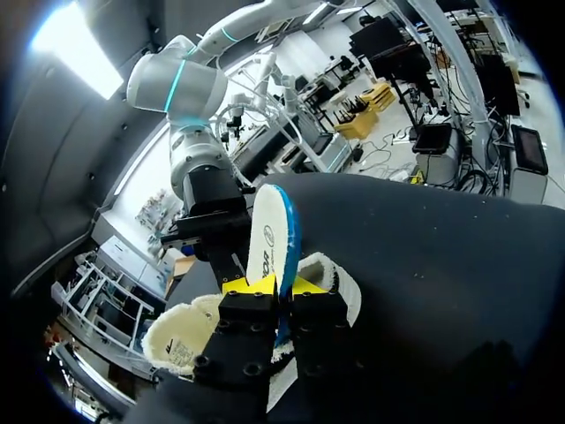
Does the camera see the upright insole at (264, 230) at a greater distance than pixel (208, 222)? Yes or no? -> no
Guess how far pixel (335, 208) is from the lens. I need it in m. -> 0.265 m
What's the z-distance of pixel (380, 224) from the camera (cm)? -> 18.7 cm
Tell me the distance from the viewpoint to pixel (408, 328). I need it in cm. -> 9.7 cm
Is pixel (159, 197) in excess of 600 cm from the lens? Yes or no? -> no
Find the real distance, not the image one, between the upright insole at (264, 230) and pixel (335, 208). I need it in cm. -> 17.0 cm
